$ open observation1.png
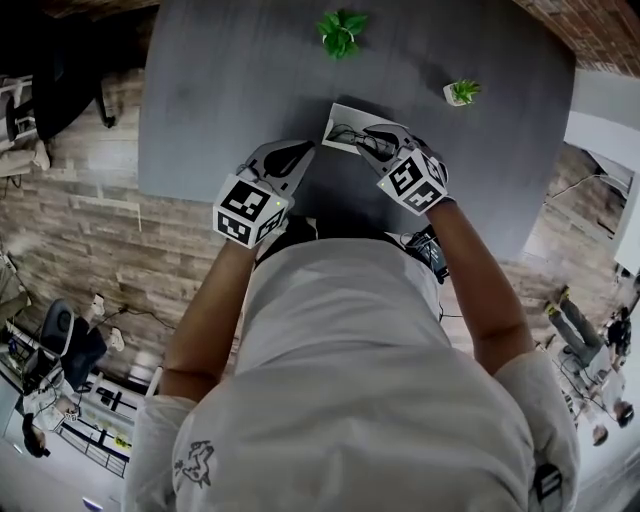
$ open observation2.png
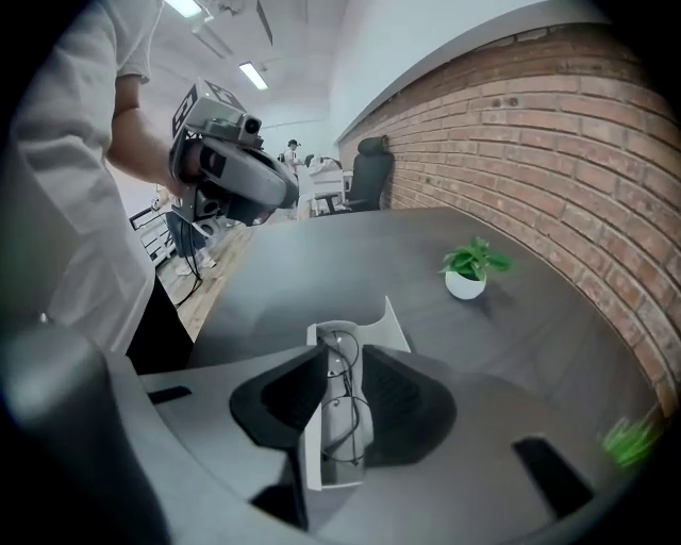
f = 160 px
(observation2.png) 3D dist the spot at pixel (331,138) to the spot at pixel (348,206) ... 3968 mm
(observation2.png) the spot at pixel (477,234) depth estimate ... 399 mm
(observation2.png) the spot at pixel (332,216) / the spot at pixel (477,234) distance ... 483 mm
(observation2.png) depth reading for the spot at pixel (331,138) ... 3641 mm
